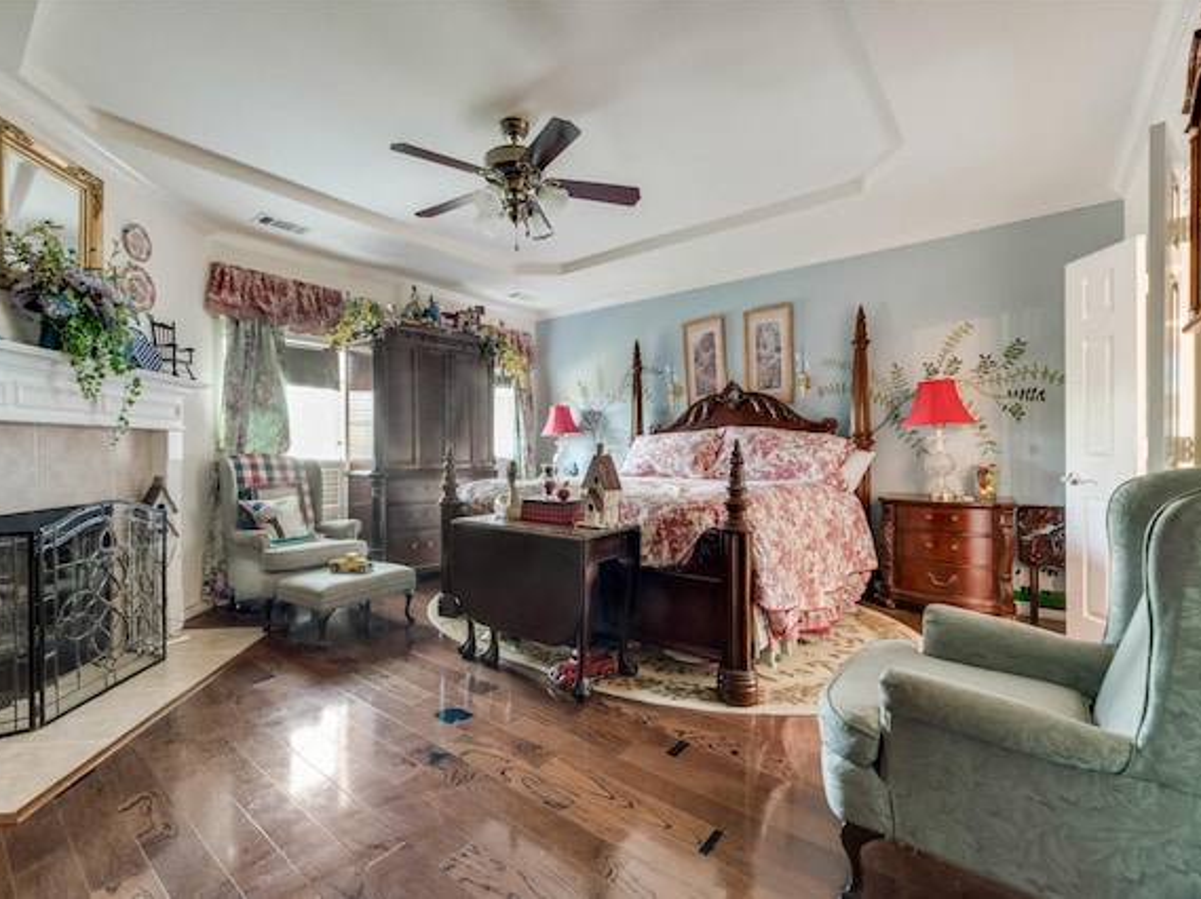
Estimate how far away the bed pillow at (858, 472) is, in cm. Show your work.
Edge pixels: (866, 450), (847, 490)
Physical span ≈ 31.1 cm
Span in pixels = √((866 - 847)² + (490 - 450)²) = 44 px
Focal length ≈ 560 px
Distance = focal length · physical span / span in pixels = 560 · 31.1 / 44 = 395.8 cm
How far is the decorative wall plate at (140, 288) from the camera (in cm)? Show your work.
Edge pixels: (132, 263), (149, 312)
Physical span ≈ 29.6 cm
Span in pixels = √((149 - 132)² + (312 - 263)²) = 52 px
Distance = focal length · physical span / span in pixels = 560 · 29.6 / 52 = 318.8 cm
